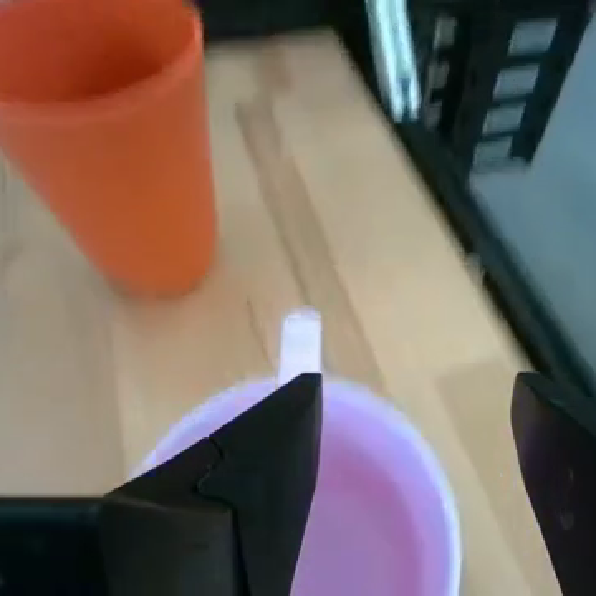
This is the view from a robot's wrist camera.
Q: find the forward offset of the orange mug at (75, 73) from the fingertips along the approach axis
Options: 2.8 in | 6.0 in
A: 6.0 in
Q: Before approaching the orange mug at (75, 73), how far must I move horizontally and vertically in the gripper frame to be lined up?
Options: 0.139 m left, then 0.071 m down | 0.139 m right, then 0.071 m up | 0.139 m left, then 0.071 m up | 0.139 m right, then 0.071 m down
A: 0.139 m left, then 0.071 m up
